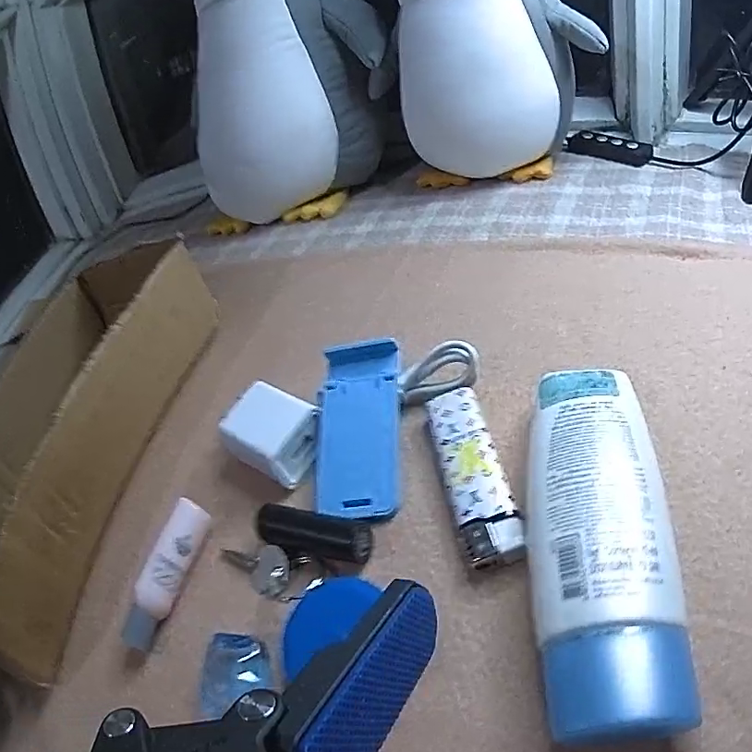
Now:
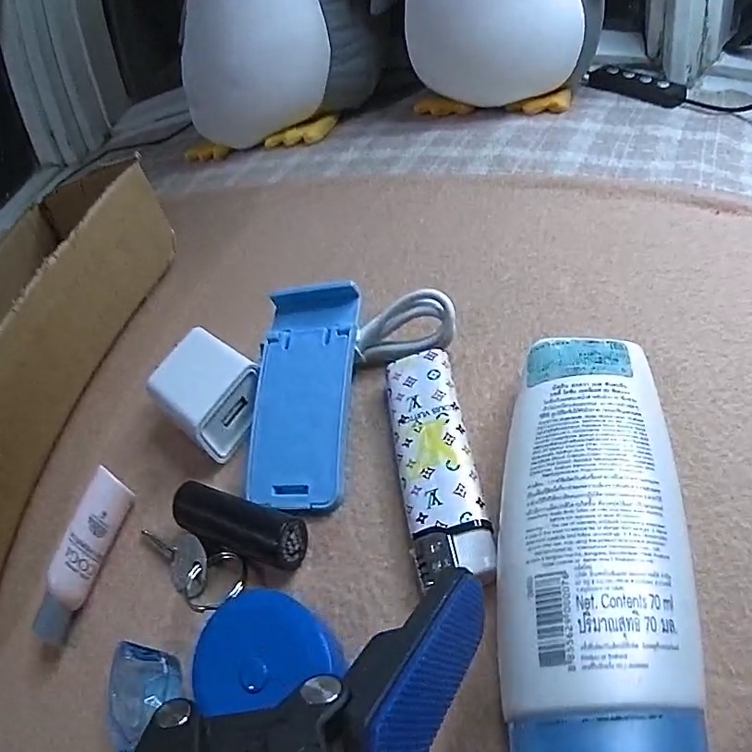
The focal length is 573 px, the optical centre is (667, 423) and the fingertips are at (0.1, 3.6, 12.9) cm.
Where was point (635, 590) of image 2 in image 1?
[629, 542]
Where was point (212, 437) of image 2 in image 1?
[284, 467]
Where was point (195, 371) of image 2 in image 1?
[263, 417]
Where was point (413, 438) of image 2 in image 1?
[454, 455]
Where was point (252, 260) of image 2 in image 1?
[291, 322]
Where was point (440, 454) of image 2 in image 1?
[476, 466]
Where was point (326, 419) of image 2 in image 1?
[382, 447]
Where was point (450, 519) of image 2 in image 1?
[488, 511]
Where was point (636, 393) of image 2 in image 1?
[622, 407]
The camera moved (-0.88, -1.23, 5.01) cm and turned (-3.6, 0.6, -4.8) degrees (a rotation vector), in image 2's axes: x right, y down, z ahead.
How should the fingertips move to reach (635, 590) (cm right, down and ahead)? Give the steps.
Match in image 1: (629, 542)
Lens distortion: small
With the camera's turn undone = (629, 542) rotated by (3.6, -0.6, 4.8) degrees = (615, 501)
Parallax in y = 501 - 590 = -89 px
Pixels from centre = 501 - 423 = 78 px
Depth = (focal length * move down - pixels from centre * move ahead) / parallax = (573 * (-1.23) - 78 * 5.01) / (-89) = (-704.79 - 390.78) / (-89) = -1095.57 / (-89) = 12.3 cm
Right of the camera = (x - centre x) * depth / focal length = (635 - 667) * 12.3 / 573 = -0.7 cm
Down from the camera = (y - centre y) * depth / focal length = (590 - 423) * 12.3 / 573 = 3.6 cm
Offset = (right, down, depth) - fingertips = (-0.7, 3.6, 12.3) - (0.1, 3.6, 12.9) = (-0.8, 0.0, -0.6) cm
Would the fingertips close on that exact spot? yes
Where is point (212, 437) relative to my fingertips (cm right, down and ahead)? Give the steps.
Match in image 1: (284, 467)
Lens distortion: too large to triangulate
Depth by eye ≈ 14.6 cm
Right of the camera ≈ -15.2 cm
Down from the camera ≈ 0.5 cm
Offset = (right, down, depth) - fingertips = (-15.2, 0.5, 14.6) - (0.1, 3.6, 12.9) = (-15.3, -3.1, 1.7) cm
Would the fingertips close on that exact spot? no
